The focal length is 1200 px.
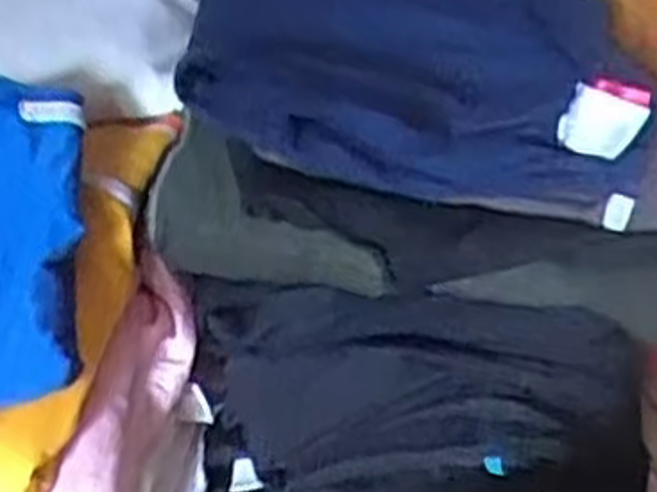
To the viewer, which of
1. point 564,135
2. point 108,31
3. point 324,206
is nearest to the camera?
point 324,206

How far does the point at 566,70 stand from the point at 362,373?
0.533 feet

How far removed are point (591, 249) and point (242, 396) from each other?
16.3 centimetres

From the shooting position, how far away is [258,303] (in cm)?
53.5

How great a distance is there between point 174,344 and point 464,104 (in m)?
0.16

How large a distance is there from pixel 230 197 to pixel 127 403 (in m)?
0.10

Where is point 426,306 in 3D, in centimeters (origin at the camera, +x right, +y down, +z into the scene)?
(4.0, 2.5, 50.2)

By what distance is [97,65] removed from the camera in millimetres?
592

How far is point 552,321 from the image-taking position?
0.50 m

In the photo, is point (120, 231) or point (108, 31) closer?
point (120, 231)

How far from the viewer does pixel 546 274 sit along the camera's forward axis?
0.49m

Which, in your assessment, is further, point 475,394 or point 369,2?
point 369,2

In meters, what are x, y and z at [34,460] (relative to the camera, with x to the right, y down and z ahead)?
(-0.109, 0.080, 0.436)

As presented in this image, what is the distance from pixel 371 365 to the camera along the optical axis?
0.51 m

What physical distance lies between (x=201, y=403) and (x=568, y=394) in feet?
0.53

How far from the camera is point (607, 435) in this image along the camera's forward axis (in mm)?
514

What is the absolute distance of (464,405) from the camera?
0.50 metres

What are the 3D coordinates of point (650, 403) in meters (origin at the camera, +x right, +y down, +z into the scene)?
(0.171, 0.084, 0.661)

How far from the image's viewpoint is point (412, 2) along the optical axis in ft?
1.90

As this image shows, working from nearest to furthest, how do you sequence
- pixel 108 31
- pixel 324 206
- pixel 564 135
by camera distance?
1. pixel 324 206
2. pixel 564 135
3. pixel 108 31

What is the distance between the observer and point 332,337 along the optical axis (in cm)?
51.8

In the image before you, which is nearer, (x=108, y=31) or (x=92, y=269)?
(x=92, y=269)

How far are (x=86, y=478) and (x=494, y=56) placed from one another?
25.8 cm
